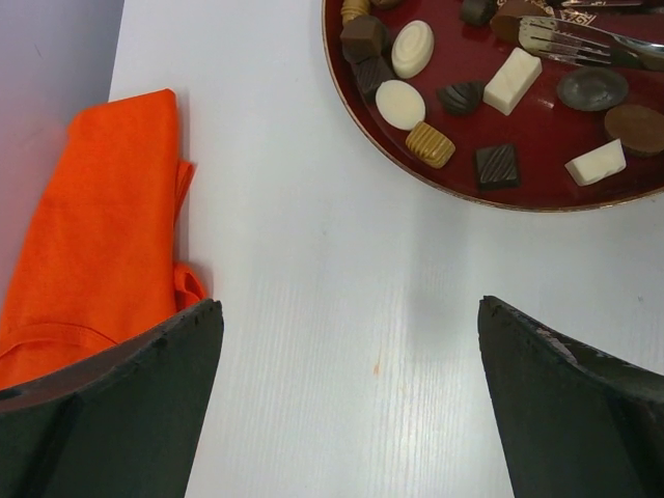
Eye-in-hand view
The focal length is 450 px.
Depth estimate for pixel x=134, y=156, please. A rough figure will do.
Around 380 mm.
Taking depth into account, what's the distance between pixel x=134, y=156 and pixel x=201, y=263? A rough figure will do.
Around 108 mm.
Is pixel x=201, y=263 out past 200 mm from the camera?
Yes.
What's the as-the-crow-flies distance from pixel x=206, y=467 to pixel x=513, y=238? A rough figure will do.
Around 280 mm.
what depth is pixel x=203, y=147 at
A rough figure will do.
Around 377 mm.
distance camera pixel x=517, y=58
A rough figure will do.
Around 271 mm.
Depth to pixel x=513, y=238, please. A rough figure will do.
Around 279 mm.
